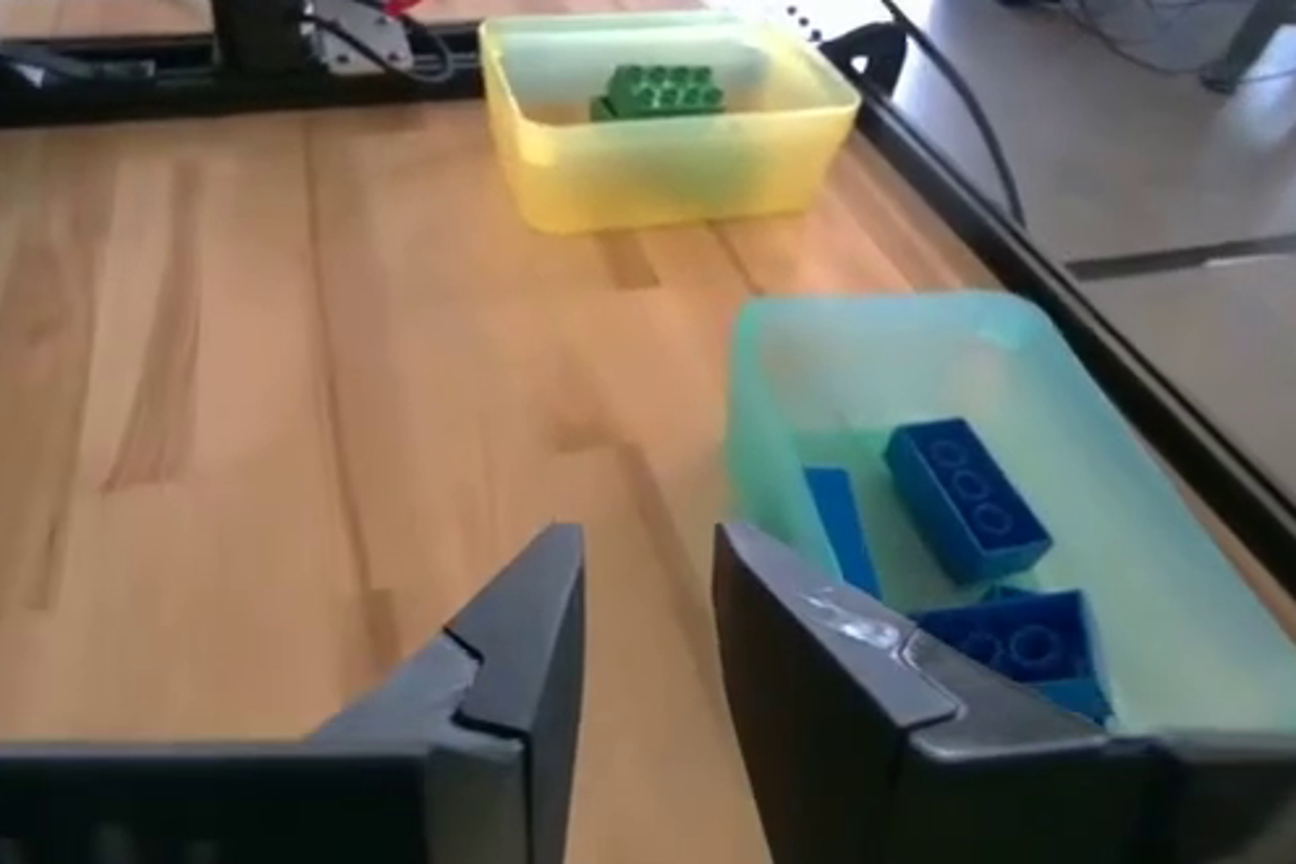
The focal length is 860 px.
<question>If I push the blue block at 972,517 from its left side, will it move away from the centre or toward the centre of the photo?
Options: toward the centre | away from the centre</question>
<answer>away from the centre</answer>
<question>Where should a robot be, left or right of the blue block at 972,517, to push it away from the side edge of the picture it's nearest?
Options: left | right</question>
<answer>right</answer>
